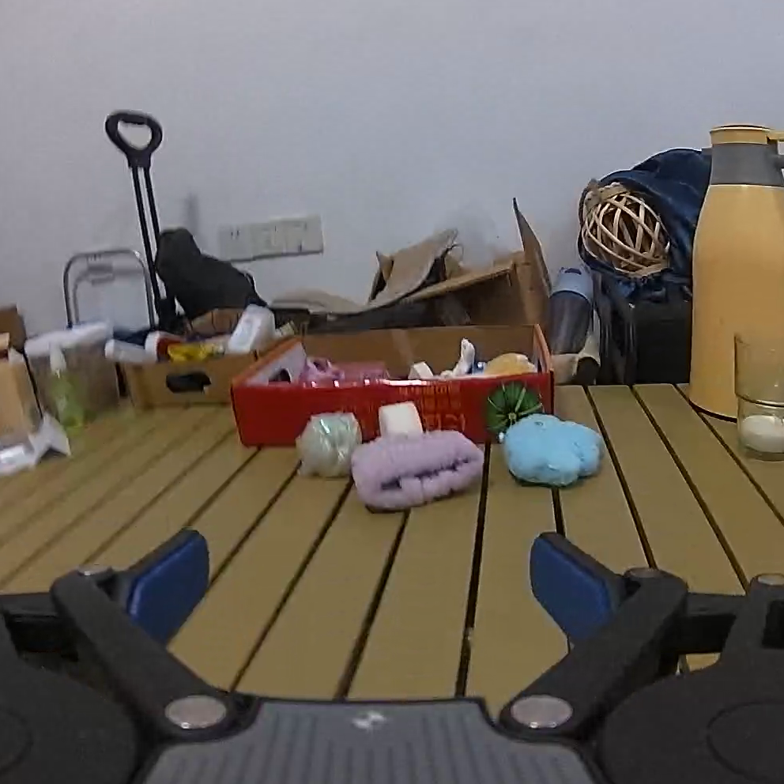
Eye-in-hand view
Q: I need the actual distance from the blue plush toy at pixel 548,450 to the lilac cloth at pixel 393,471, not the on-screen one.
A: 12.8 centimetres
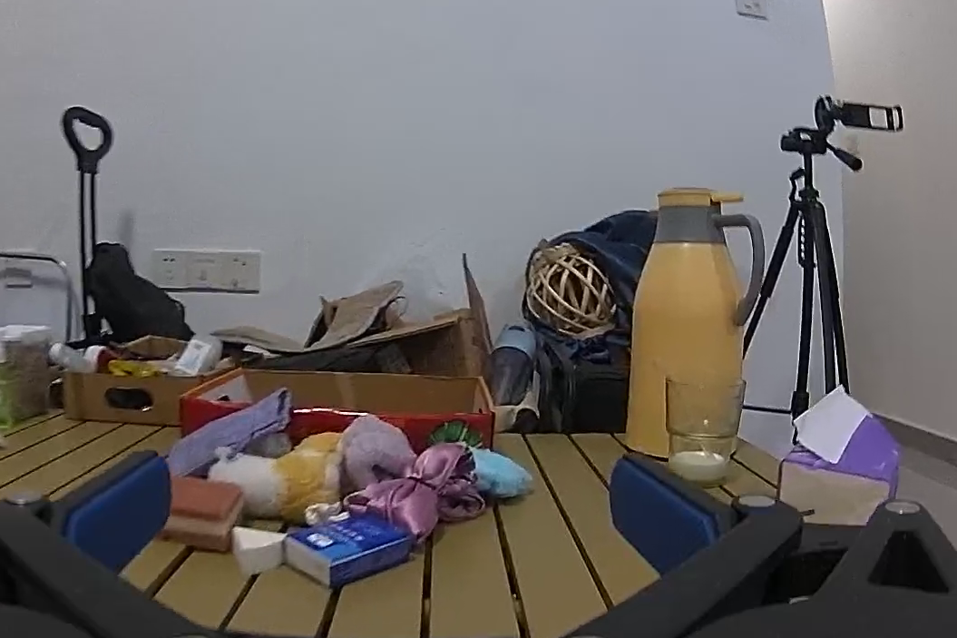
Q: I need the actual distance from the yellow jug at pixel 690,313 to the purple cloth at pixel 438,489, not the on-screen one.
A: 36.8 centimetres
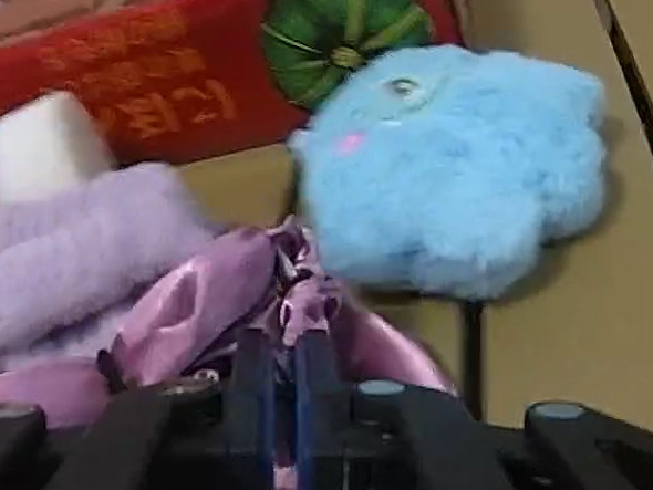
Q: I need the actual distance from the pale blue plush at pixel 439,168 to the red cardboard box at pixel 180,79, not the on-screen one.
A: 12.1 centimetres
